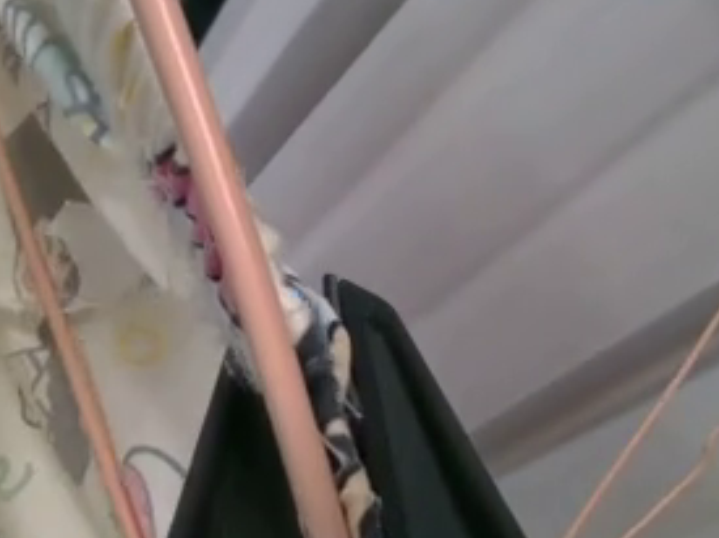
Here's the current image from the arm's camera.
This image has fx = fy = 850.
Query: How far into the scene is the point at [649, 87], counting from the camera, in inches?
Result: about 37.7 in
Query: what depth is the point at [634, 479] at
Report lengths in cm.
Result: about 98.8 cm
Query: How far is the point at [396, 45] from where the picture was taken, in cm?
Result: about 124.2 cm
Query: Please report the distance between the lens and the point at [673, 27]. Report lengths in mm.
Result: about 939 mm
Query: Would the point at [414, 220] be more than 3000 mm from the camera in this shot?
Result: no
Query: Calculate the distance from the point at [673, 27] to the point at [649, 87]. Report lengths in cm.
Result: about 6.2 cm
